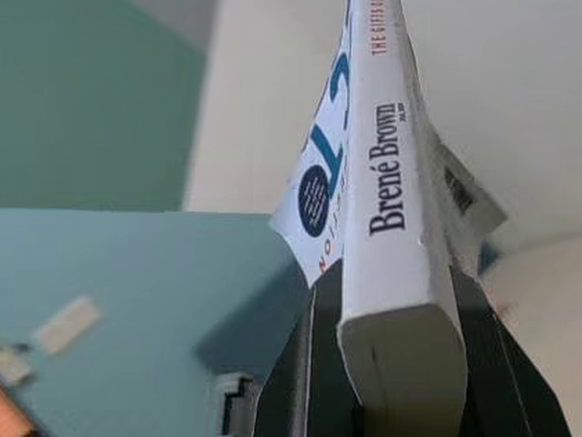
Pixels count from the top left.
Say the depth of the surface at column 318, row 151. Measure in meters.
About 0.191 meters.
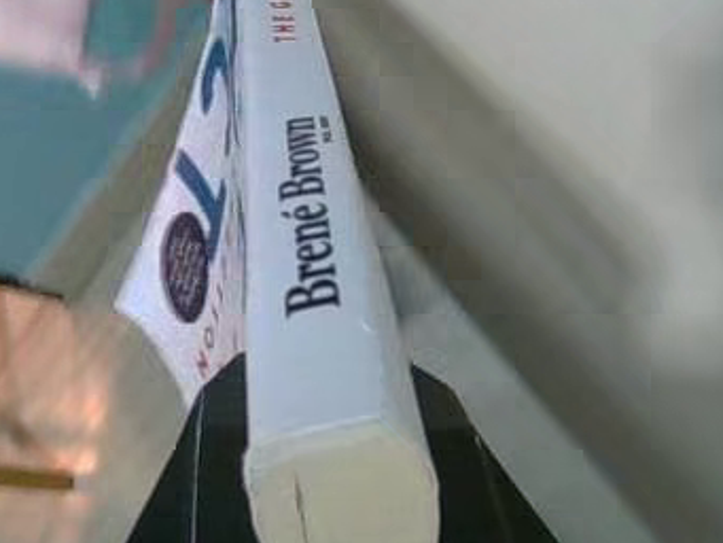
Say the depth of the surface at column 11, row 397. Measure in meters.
About 1.020 meters.
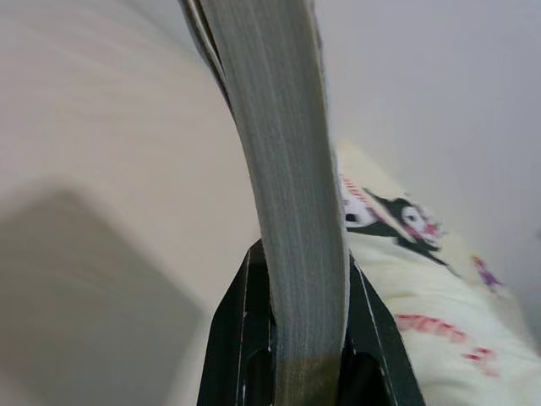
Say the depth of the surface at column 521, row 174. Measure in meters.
About 0.833 meters.
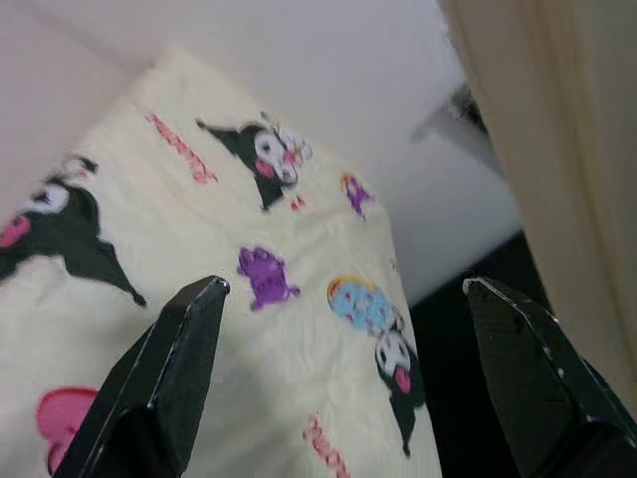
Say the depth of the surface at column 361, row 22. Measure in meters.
About 0.782 meters.
